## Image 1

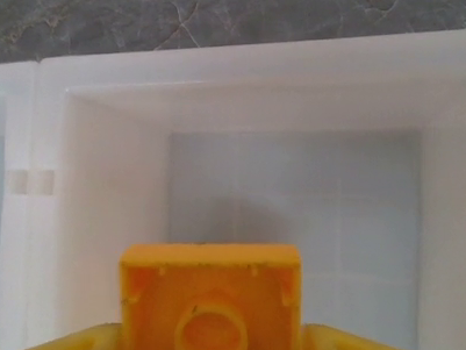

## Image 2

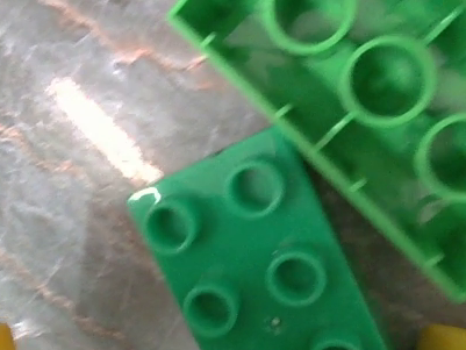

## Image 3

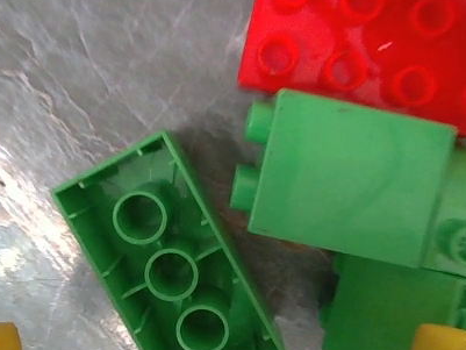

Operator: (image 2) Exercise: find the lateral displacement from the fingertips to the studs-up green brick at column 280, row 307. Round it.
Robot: Right: 1 centimeter
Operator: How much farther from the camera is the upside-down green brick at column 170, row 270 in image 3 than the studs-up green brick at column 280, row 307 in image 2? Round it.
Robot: 4 centimeters
